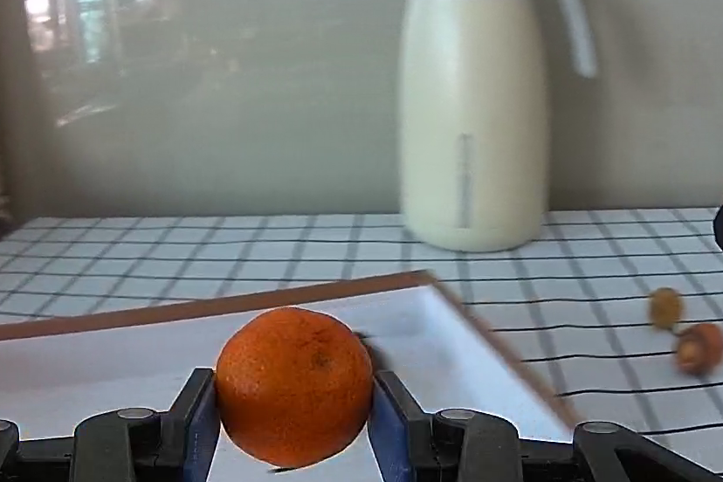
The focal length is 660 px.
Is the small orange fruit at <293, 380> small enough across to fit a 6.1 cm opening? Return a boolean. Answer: true
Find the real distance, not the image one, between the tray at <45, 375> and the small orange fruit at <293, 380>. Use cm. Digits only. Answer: 30.3
